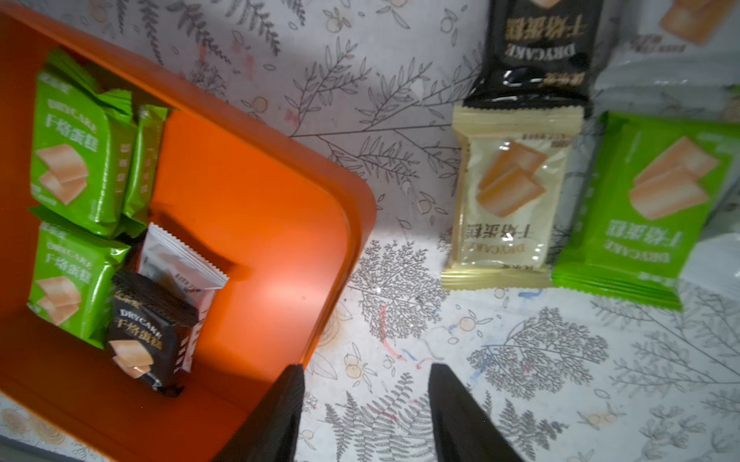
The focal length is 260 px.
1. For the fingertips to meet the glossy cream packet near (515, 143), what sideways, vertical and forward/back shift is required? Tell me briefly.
The move is 6.4 cm to the right, 6.9 cm up and 5.6 cm forward.
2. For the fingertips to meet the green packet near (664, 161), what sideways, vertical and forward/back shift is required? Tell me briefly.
The move is 12.7 cm to the right, 6.3 cm up and 5.0 cm forward.
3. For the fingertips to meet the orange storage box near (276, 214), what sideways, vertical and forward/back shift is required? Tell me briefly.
The move is 5.6 cm to the left, 2.6 cm up and 8.2 cm forward.
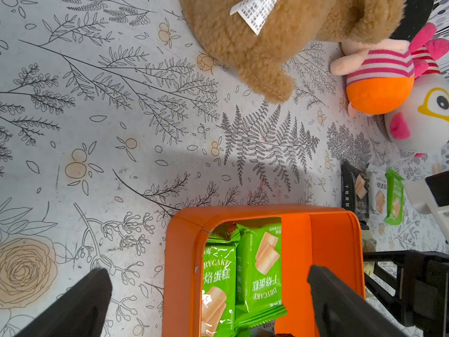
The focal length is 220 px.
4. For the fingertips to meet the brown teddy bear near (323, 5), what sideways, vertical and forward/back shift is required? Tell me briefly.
The move is 8.4 cm to the right, 10.8 cm up and 11.9 cm forward.
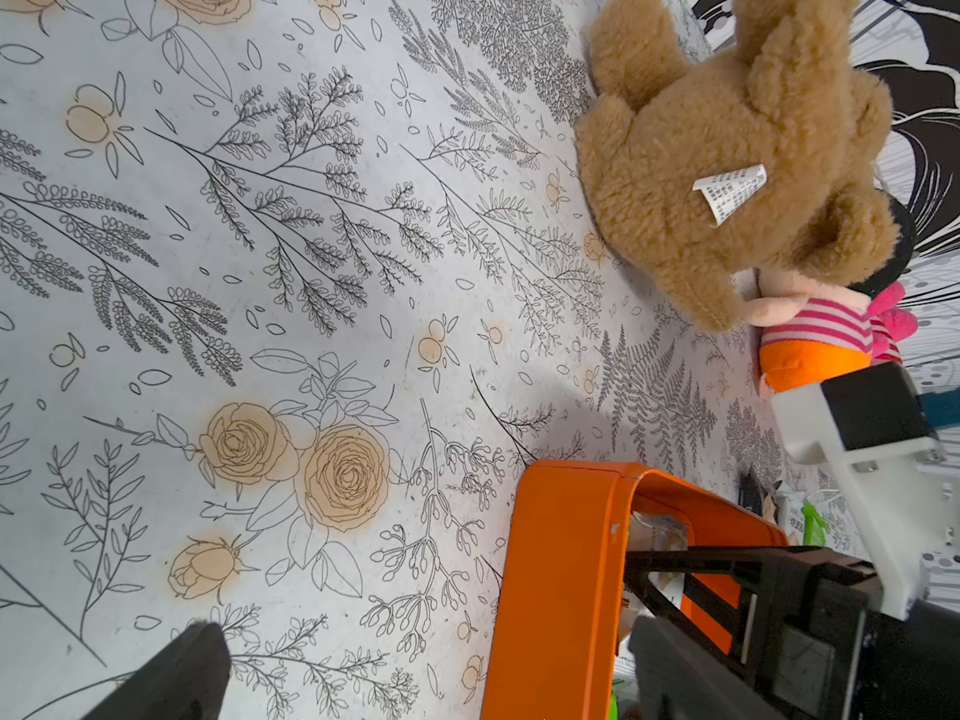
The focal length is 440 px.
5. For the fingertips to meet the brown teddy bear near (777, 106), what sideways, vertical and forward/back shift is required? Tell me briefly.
The move is 16.6 cm to the right, 10.7 cm up and 17.4 cm forward.
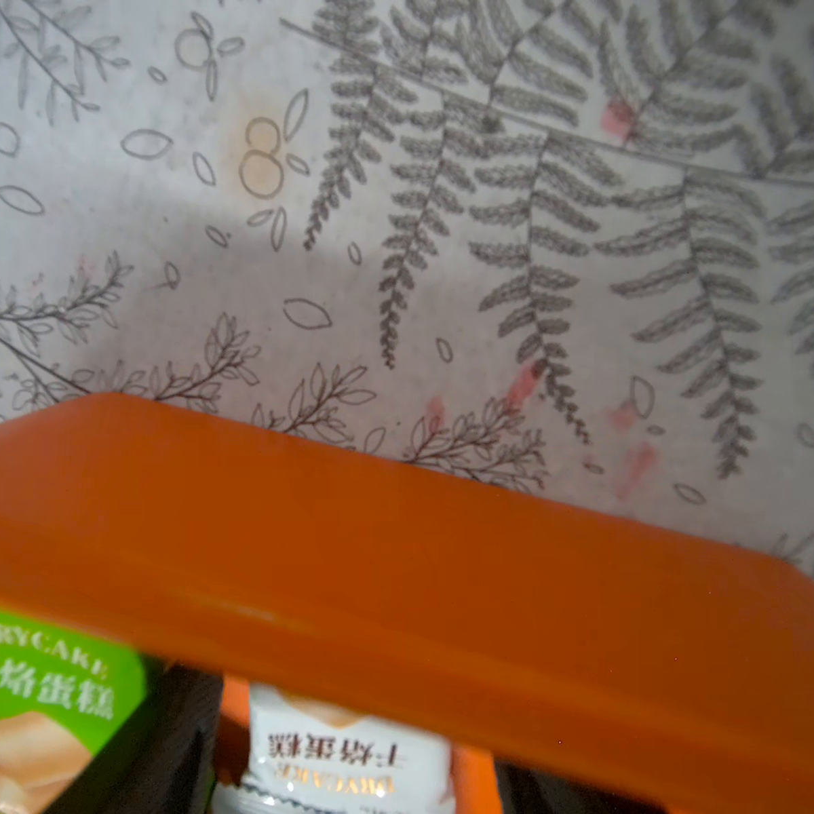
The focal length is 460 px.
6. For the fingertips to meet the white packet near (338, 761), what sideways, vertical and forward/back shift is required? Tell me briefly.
The move is 0.4 cm to the left, 2.2 cm down and 0.5 cm back.
